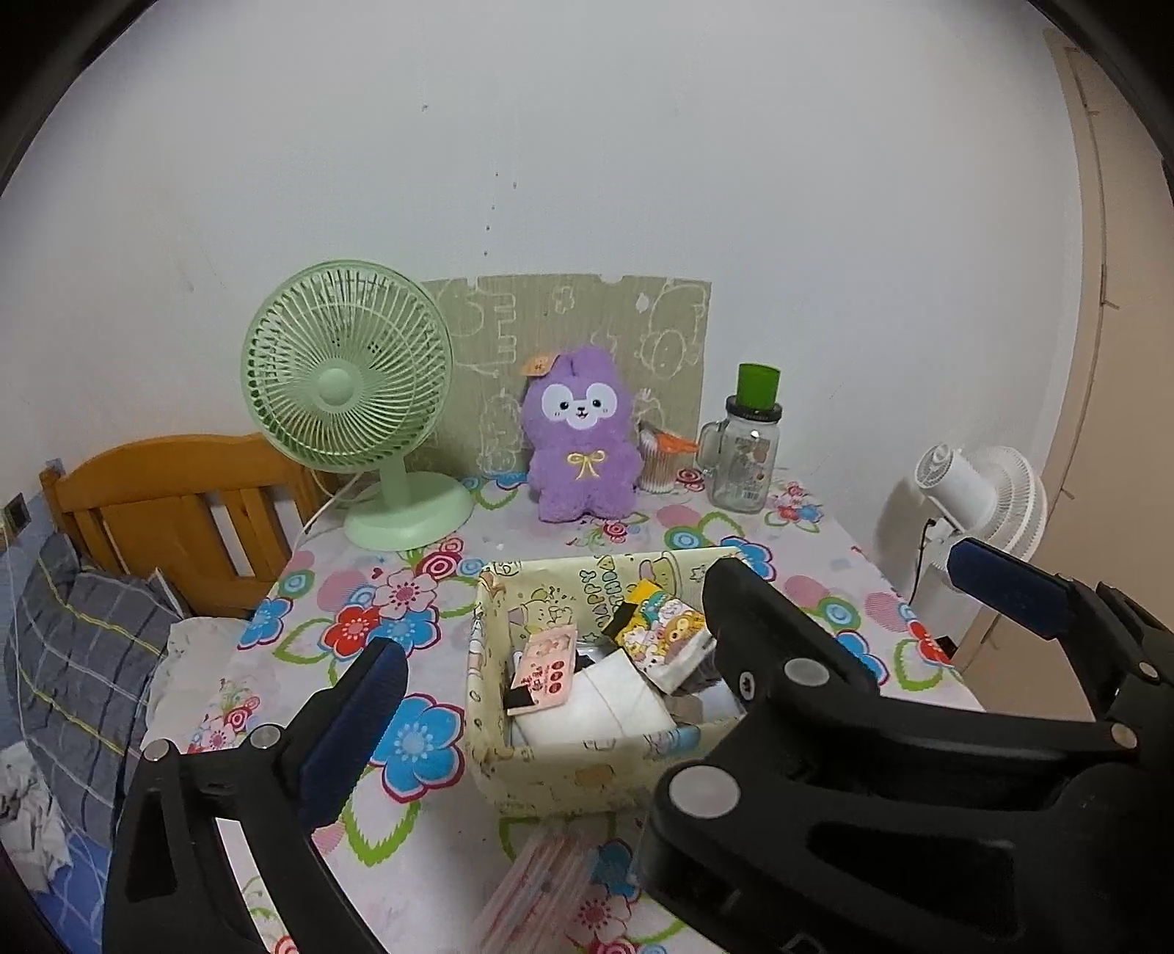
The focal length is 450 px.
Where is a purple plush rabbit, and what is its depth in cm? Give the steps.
Position in the image: (578, 439)
Endpoints: (527, 442), (638, 427)
Span in pixels = √((638 − 527)² + (442 − 427)²) = 112 px
Real span ≈ 13.9 cm
Depth = focal length × real span ÷ span in pixels = 450 × 13.9 ÷ 112 = 55.8 cm
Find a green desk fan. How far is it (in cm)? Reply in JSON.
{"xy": [352, 396], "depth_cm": 35.1}
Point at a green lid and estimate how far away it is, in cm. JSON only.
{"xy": [759, 387], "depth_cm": 49.1}
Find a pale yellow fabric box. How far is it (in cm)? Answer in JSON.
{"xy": [527, 763], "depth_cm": 18.5}
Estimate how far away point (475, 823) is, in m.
0.234
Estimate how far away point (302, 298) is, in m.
0.302
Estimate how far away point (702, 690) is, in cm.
30.2
